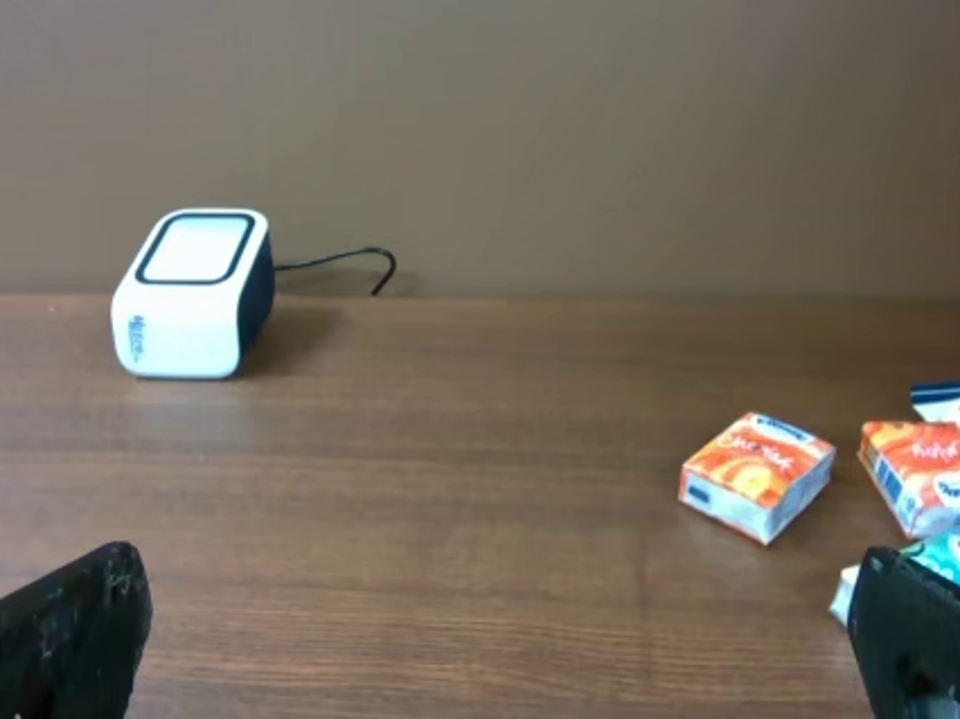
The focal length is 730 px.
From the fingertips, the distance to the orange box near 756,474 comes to thirty centimetres.
